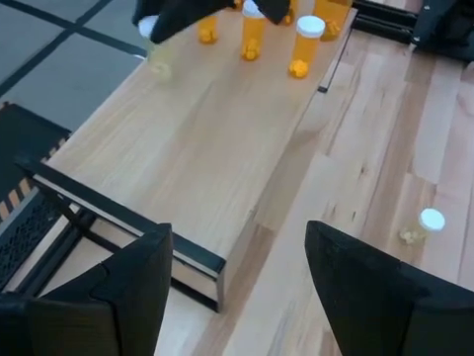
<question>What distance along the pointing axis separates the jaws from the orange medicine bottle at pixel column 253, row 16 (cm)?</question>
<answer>27.0</answer>
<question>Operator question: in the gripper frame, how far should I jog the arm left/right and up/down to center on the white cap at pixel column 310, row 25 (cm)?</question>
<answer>right 8.8 and up 9.3</answer>
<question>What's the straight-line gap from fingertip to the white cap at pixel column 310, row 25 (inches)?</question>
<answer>11.0</answer>
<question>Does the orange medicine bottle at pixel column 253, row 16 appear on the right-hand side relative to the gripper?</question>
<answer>yes</answer>
